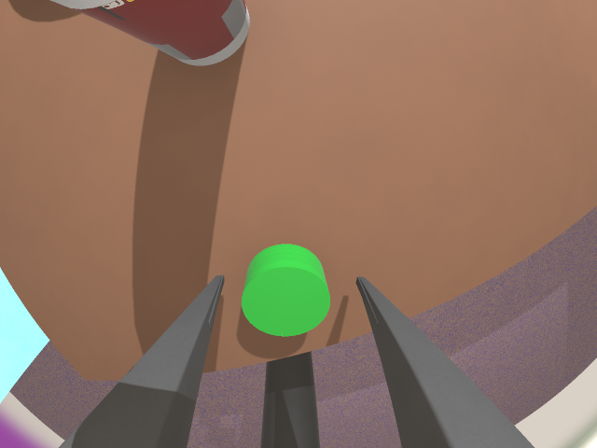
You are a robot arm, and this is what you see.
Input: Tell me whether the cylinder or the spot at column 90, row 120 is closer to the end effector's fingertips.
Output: the cylinder
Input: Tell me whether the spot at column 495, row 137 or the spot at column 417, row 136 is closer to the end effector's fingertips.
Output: the spot at column 417, row 136
